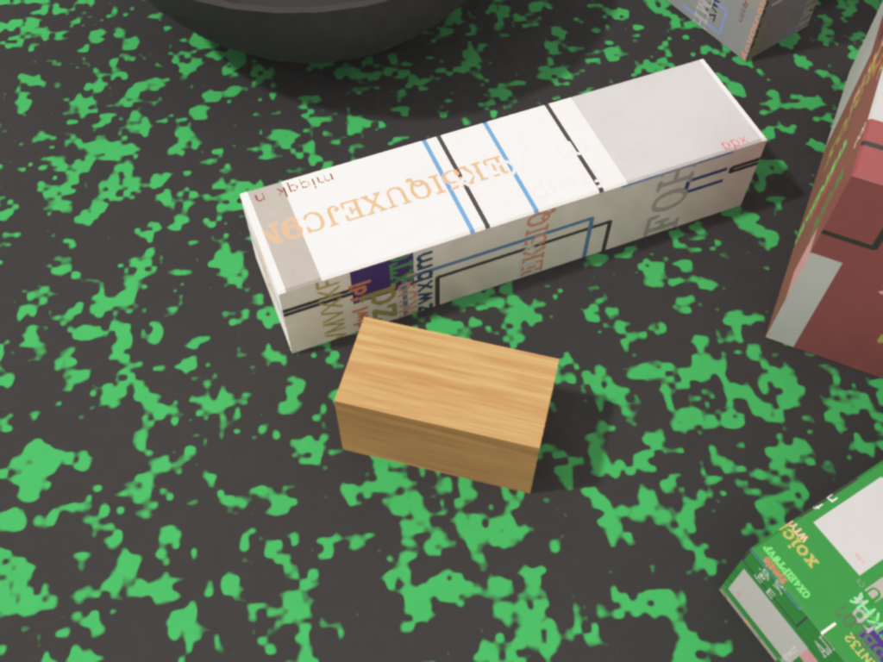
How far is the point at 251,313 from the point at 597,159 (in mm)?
132

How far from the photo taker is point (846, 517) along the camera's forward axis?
0.267m

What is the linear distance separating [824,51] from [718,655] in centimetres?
26.9

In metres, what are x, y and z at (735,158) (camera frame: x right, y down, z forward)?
(0.104, -0.061, 0.345)

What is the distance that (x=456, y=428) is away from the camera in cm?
28.5

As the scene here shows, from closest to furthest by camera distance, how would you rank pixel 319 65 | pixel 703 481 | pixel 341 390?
1. pixel 341 390
2. pixel 703 481
3. pixel 319 65

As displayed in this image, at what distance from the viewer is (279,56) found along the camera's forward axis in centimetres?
37.6

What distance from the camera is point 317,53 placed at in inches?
14.55

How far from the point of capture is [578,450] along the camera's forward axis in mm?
318

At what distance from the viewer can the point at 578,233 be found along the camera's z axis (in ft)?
1.131

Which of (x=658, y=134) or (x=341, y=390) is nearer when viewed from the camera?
(x=341, y=390)

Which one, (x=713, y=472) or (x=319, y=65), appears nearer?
(x=713, y=472)

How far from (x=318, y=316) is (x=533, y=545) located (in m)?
0.102

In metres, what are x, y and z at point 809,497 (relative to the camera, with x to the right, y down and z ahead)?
(0.116, 0.053, 0.309)

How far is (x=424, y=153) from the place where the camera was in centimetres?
33.8

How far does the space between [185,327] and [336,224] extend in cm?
6.8

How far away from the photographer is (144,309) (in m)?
0.346

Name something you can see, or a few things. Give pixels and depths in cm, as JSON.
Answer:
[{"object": "box", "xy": [498, 201], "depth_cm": 32.6}]
